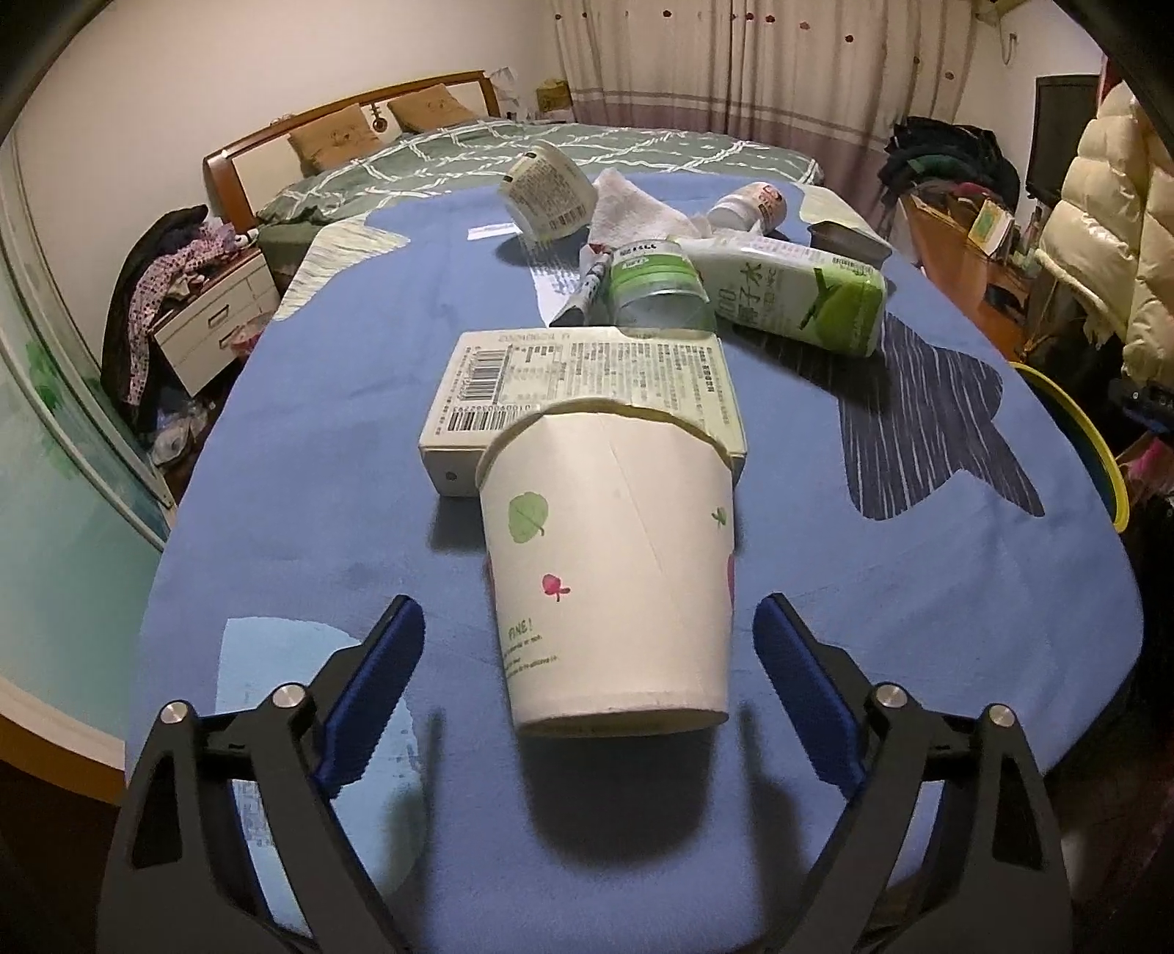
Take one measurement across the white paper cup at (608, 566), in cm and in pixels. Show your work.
Physical size ≈ 6.3 cm
Opposite edges: (491, 570), (732, 563)
Size in pixels = sqrt((732 - 491)^2 + (570 - 563)^2) = 241 px
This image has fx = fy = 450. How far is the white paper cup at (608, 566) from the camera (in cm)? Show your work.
Distance from the camera = focal length * physical size / size in pixels = 450 * 6.3 / 241 = 11.8 cm
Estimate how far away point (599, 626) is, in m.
0.091
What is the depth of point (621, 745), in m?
0.119
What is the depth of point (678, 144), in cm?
149.7
